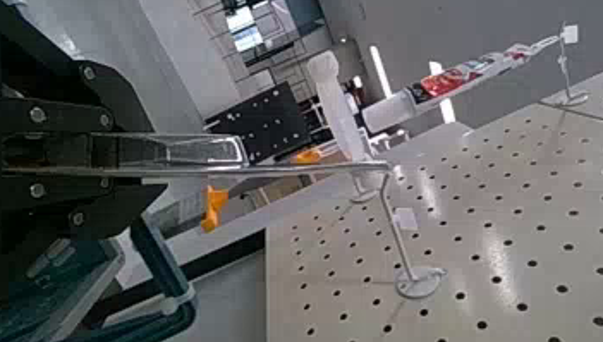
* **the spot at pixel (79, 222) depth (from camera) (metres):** 0.11
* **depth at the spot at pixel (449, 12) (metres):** 3.08
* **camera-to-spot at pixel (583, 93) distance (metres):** 0.44
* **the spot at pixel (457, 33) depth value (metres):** 3.11
